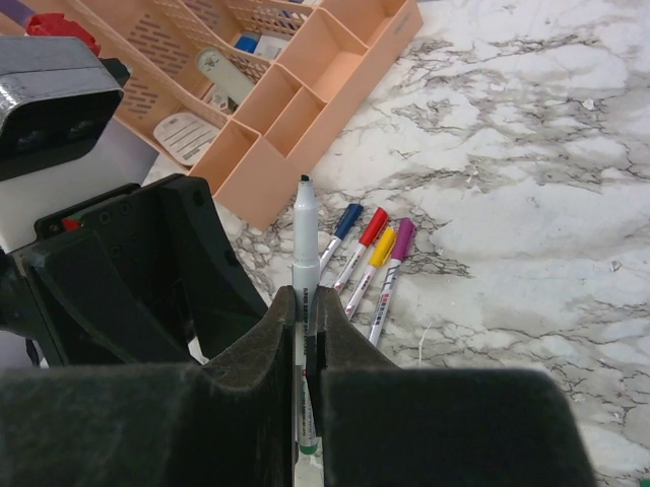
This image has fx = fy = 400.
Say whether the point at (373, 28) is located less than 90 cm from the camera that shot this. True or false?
True
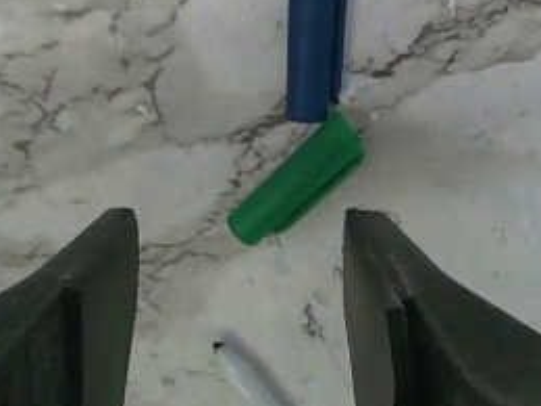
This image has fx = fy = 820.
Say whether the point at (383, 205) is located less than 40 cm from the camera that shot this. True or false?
True
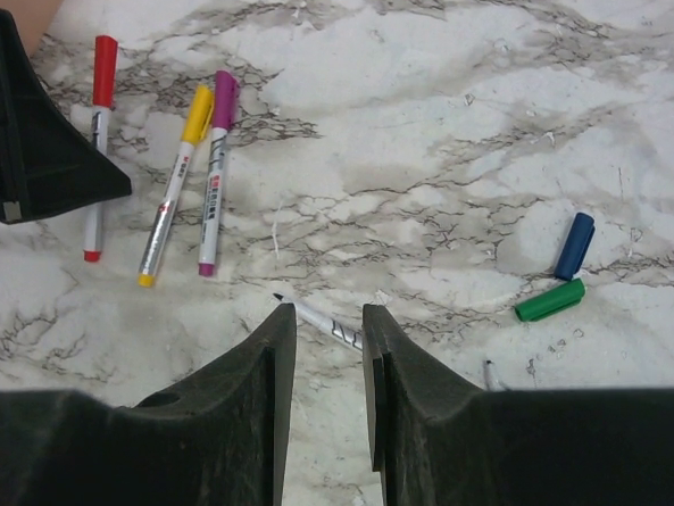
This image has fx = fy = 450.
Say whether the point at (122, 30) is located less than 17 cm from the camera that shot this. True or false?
False
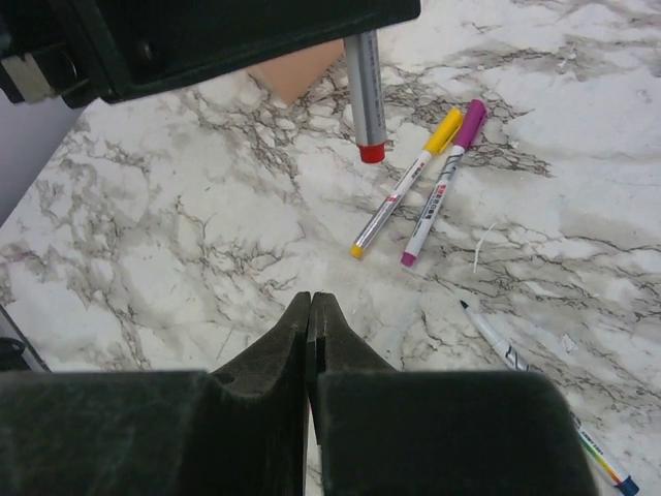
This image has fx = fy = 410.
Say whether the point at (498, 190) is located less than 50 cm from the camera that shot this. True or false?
True
